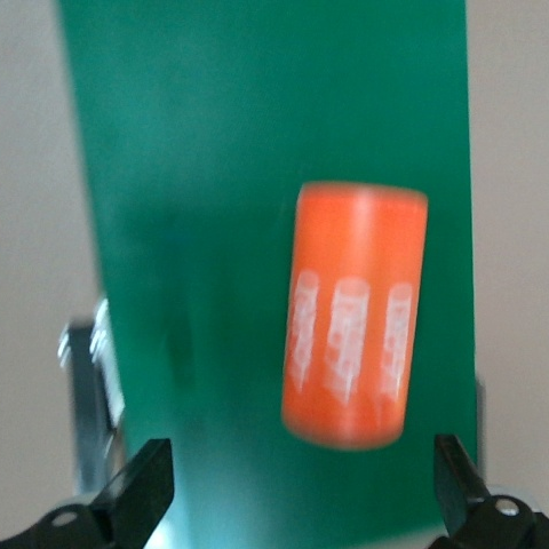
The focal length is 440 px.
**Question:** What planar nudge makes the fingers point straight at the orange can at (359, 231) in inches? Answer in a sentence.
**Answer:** Move the gripper 0.7 in to the right and 3.1 in up.

